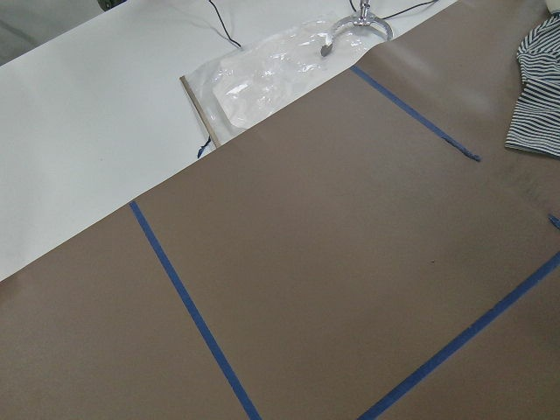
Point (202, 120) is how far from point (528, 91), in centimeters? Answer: 54.1
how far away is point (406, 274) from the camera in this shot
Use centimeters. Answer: 46.9
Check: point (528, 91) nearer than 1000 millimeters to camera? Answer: Yes.
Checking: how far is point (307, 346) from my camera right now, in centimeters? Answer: 44.4
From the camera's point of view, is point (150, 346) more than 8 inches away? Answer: Yes.
